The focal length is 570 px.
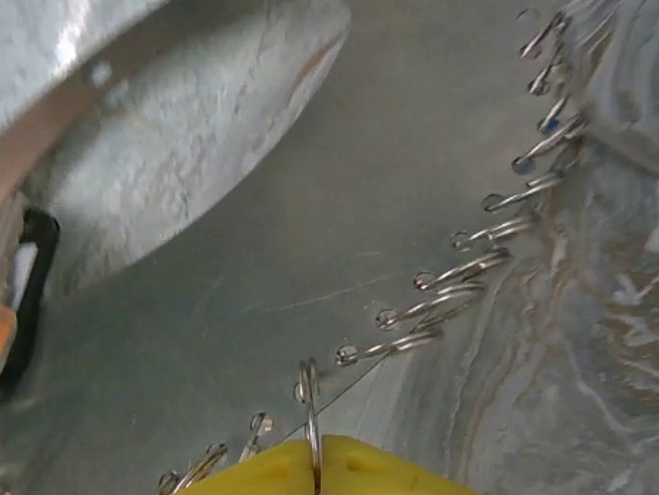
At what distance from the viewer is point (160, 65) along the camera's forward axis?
0.158 metres

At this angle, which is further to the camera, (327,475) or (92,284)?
(92,284)

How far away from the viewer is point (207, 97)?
15.8 cm

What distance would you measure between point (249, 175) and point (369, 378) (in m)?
0.065

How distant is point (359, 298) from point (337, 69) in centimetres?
6.4

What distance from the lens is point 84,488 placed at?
146 millimetres

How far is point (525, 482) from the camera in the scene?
0.160m

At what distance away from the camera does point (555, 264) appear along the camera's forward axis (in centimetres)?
16.3

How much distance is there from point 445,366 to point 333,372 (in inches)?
1.25

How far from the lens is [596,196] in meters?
0.164

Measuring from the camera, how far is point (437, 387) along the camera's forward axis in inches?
6.27

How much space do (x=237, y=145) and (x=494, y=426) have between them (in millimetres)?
106

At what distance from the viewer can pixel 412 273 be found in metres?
0.157

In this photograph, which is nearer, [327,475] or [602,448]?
[327,475]

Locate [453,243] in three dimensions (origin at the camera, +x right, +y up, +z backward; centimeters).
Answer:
(3.4, 0.1, -15.9)

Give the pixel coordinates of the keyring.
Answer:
[352, 223]

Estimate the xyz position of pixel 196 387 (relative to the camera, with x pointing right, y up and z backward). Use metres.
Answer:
(-0.035, -0.037, -0.151)

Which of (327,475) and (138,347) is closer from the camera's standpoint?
(327,475)
